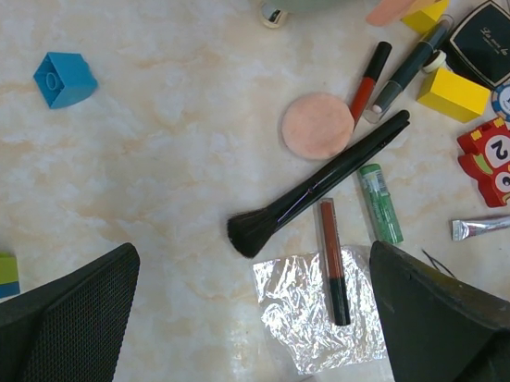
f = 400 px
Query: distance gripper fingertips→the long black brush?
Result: 0.170 m
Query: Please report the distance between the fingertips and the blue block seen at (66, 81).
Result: 0.235 m
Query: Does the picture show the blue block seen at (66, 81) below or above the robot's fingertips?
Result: above
